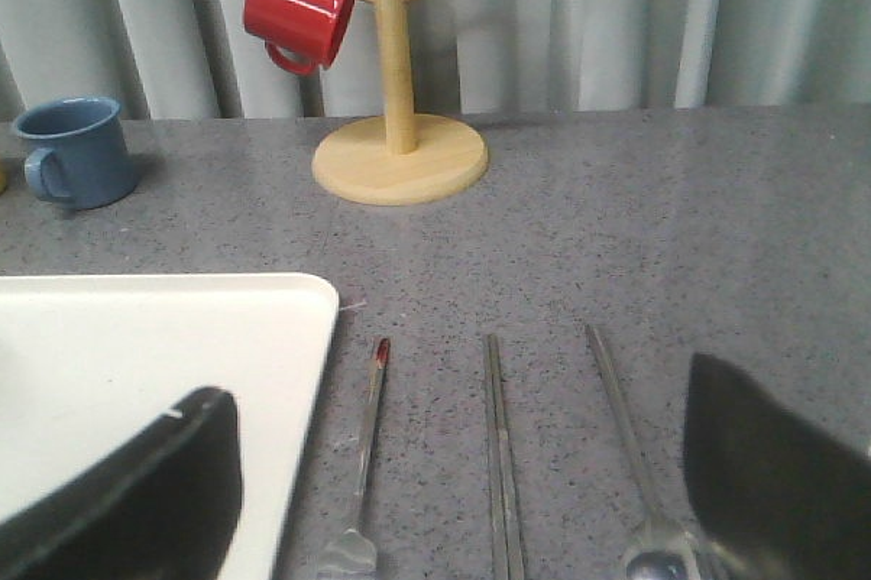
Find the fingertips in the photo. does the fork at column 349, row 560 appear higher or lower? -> Lower.
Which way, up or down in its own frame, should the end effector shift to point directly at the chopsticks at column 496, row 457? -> Down.
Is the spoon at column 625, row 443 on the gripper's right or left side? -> Right.
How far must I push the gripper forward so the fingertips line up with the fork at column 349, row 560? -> Approx. 5.5 inches.
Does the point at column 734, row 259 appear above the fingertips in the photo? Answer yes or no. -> Yes.
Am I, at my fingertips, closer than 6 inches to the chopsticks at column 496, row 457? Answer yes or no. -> No.
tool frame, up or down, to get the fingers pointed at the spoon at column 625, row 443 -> Down.
